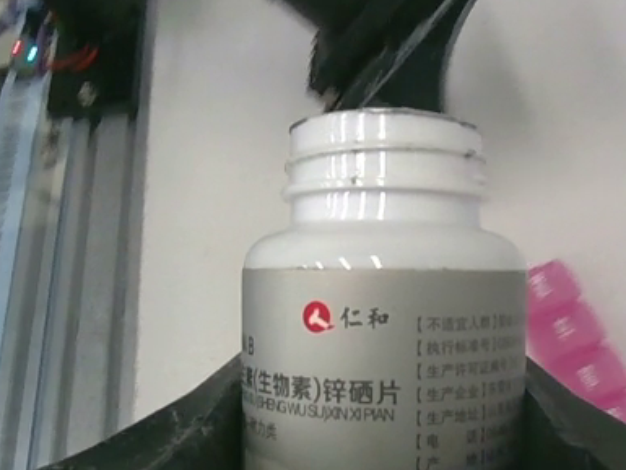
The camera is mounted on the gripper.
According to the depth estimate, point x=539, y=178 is 0.42 metres from the camera.
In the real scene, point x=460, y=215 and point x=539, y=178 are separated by 0.34 metres, point to point.
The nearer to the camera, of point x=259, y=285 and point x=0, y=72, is point x=259, y=285.
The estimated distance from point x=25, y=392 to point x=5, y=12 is 0.36 metres.
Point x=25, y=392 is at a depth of 0.40 metres.
